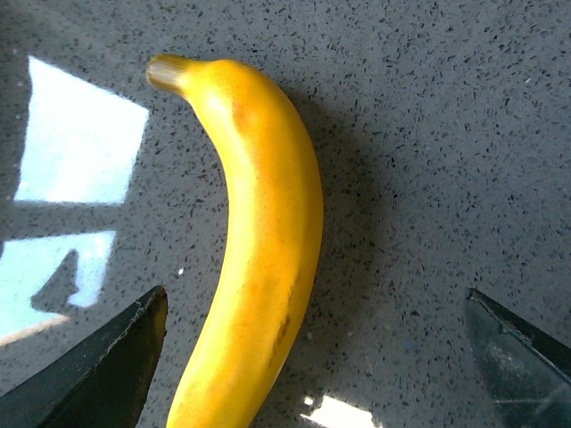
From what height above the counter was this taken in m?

0.161

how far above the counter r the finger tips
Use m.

0.063

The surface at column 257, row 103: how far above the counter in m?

0.036

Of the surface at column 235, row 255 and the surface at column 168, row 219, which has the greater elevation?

surface at column 235, row 255

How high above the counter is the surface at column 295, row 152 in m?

0.035

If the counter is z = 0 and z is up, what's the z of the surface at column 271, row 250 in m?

0.038

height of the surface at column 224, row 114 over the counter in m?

0.036

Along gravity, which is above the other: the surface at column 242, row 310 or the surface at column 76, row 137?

surface at column 242, row 310

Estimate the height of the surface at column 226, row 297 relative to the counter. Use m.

0.036

